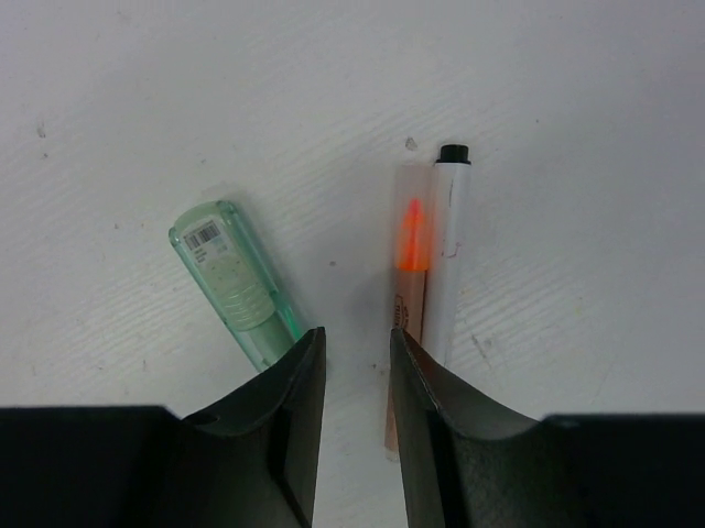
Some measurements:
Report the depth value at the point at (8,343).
7.1 inches
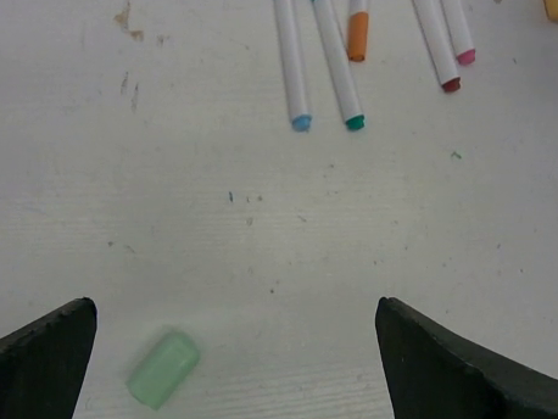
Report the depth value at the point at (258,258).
11.7 inches
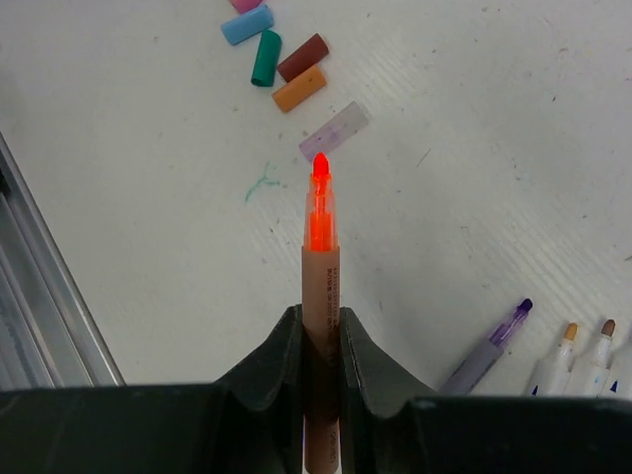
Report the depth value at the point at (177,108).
10.7 inches
